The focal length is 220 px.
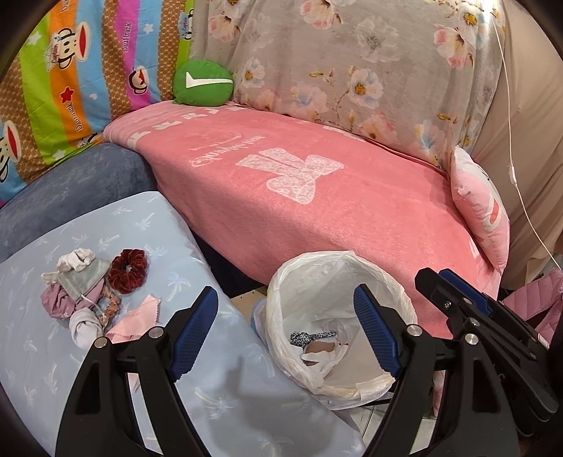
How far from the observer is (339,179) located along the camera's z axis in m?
0.53

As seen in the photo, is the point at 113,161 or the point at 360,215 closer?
the point at 360,215

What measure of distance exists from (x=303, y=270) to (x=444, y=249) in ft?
1.10

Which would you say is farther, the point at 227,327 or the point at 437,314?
the point at 437,314

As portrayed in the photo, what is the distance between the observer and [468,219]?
19.47 inches

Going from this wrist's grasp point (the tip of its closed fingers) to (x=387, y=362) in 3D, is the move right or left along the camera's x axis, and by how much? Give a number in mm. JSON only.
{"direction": "right", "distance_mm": 42}

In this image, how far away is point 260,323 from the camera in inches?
12.38

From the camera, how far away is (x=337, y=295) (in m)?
0.43

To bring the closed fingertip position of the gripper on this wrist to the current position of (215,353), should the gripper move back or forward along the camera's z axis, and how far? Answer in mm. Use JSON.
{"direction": "forward", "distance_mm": 100}

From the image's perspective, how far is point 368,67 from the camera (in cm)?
64.0

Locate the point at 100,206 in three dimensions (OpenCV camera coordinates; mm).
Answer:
(-592, -76, 498)

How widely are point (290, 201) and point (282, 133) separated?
16.62 inches

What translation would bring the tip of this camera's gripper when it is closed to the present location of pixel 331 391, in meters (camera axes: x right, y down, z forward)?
(0.053, 0.154, 0.068)

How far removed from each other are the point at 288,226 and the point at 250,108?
0.91 m

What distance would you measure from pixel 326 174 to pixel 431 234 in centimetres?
30.6

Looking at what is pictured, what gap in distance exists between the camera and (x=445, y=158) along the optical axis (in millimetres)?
705

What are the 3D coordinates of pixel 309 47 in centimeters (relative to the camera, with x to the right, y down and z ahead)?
(10.1, -78.9, 68.3)

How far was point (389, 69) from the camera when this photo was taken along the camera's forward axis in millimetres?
603

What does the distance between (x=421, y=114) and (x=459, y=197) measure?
0.42 m

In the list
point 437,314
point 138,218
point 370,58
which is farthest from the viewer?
point 370,58

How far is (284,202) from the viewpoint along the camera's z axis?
1.386ft

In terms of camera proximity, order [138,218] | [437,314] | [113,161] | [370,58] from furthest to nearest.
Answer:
1. [370,58]
2. [113,161]
3. [138,218]
4. [437,314]

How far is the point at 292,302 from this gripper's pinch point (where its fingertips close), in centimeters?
31.8

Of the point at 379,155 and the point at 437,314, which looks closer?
the point at 437,314

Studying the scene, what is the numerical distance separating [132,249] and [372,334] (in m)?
0.39

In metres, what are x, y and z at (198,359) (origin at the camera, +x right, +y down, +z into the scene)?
(-0.110, 0.161, 0.219)

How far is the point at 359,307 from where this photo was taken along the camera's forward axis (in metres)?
0.11
